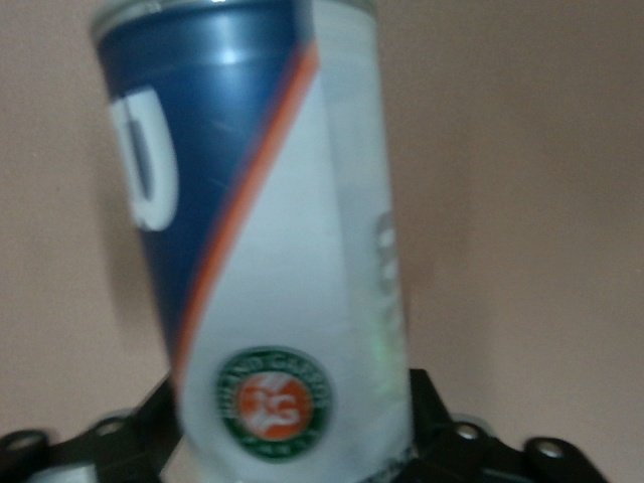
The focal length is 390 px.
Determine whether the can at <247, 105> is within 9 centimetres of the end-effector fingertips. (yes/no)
No.
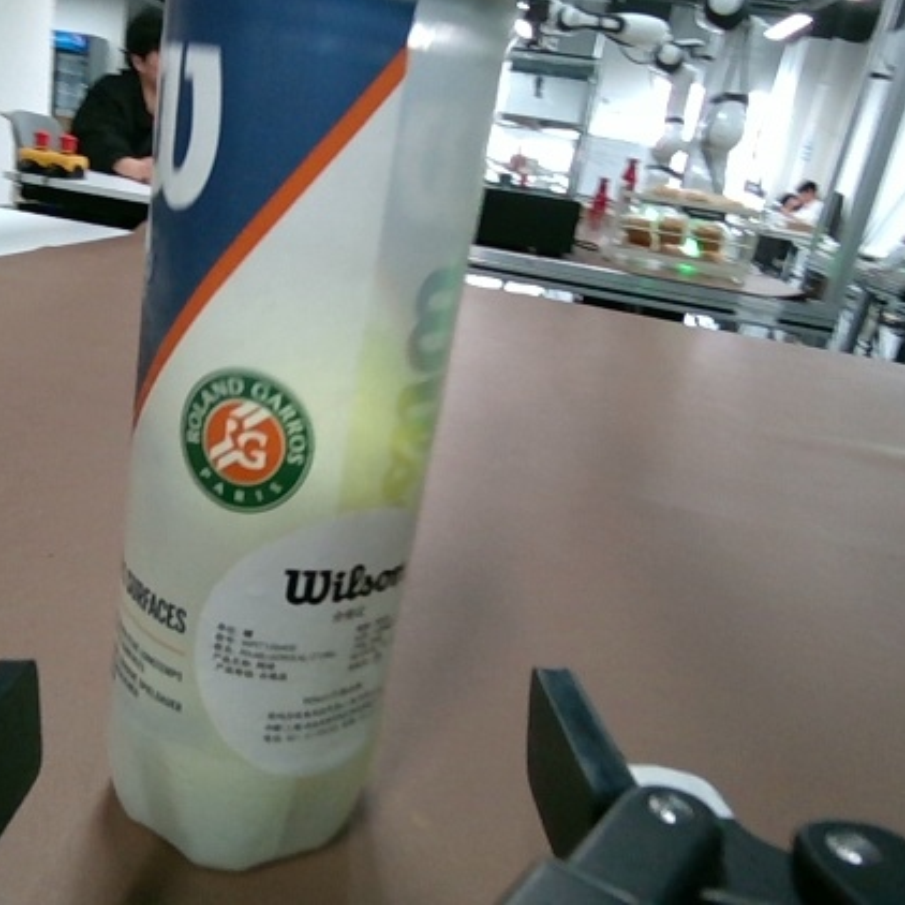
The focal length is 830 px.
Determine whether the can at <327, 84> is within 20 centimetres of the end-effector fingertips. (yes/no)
Yes.
